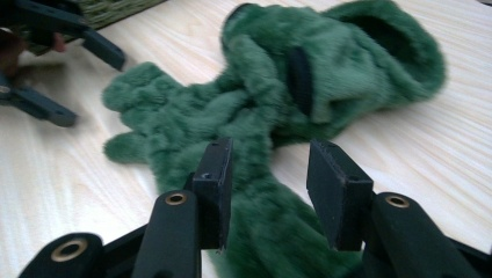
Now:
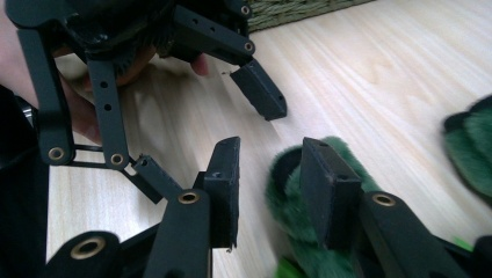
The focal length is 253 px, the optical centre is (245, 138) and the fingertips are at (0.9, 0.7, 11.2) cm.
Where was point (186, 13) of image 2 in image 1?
[28, 2]
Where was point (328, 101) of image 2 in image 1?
[160, 52]
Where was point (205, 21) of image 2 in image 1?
[45, 7]
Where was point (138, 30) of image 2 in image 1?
out of view
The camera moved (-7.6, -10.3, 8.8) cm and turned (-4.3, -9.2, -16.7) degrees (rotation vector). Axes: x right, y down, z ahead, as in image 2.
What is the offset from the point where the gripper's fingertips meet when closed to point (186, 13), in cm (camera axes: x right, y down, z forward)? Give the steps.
Match in image 1: (28, 2)
Lens distortion: small
Corrected for the turn = (28, 2) rotated by (4.3, 9.2, 16.7) degrees = (127, -57)
Disparity in y = -57 - 13 = -70 px
Pixels from centre = -57 - 138 = -195 px
Depth = (focal length × move down - pixels from centre × move ahead) / disparity = (253 × (-10.3) - (-195) × 8.8) / (-70) = (-2605.9 - (-1716)) / (-70) = -889.9 / (-70) = 12.7 cm
Right of the camera = (x - centre x) × depth / focal length = (186 - 245) × 12.7 / 253 = -3.0 cm
Down from the camera = (y - centre y) × depth / focal length = (13 - 138) × 12.7 / 253 = -6.3 cm
From the fingertips = (right, down, depth) - fingertips = (-3.0, -6.3, 12.7) - (0.9, 0.7, 11.2) = (-3.9, -7.0, 1.5) cm
Between the fingers? no
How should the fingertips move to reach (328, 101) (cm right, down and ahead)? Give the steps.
Match in image 1: (160, 52)
Lens distortion: small
Corrected for the turn = (160, 52) rotated by (4.3, 9.2, 16.7) degrees = (231, 18)
Disparity in x = 231 - 328 = -97 px
Pixels from centre = 231 - 245 = -14 px
Depth = (focal length × move right - pixels from centre × move ahead) / disparity = (253 × (-7.6) - (-14) × 8.8) / (-97) = (-1922.8 - (-123.2)) / (-97) = -1799.6 / (-97) = 18.6 cm
Right of the camera = (x - centre x) × depth / focal length = (328 - 245) × 18.6 / 253 = 6.1 cm
Down from the camera = (y - centre y) × depth / focal length = (101 - 138) × 18.6 / 253 = -2.7 cm
From the fingertips = (right, down, depth) - fingertips = (6.1, -2.7, 18.6) - (0.9, 0.7, 11.2) = (5.2, -3.4, 7.4) cm
Between the fingers? no
